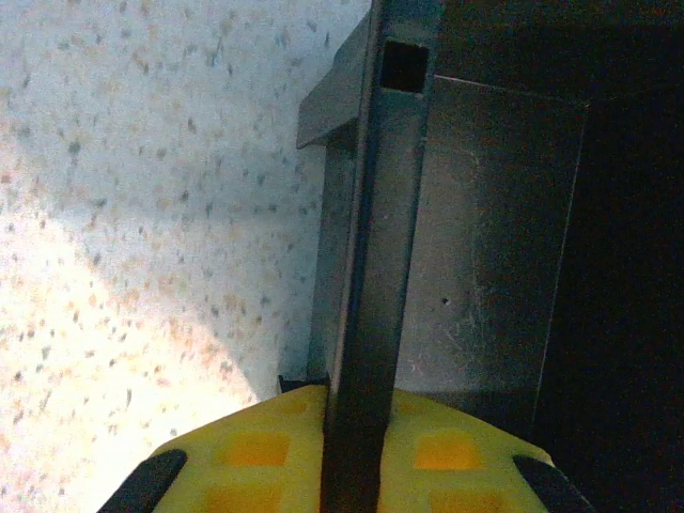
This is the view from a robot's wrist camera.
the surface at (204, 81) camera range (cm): 12.5
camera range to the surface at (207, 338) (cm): 13.9
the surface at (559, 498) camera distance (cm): 5.2
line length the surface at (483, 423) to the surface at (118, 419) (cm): 12.0
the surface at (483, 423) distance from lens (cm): 7.1
